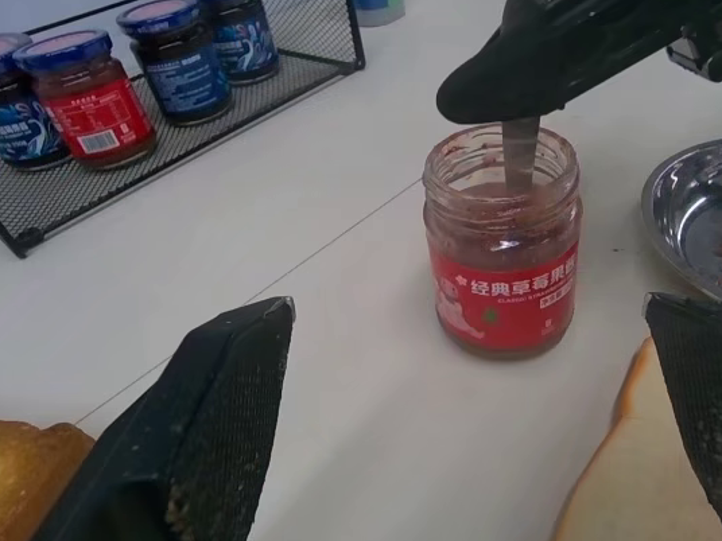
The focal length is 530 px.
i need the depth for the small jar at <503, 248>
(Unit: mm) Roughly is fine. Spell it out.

One hundred seventy-three millimetres.

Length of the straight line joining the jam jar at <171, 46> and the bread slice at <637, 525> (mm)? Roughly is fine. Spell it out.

Four hundred eight millimetres.

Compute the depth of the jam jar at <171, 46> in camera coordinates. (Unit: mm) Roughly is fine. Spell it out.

Three hundred seventy-nine millimetres.

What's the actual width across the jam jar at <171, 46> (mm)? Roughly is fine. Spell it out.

Fifty-five millimetres.

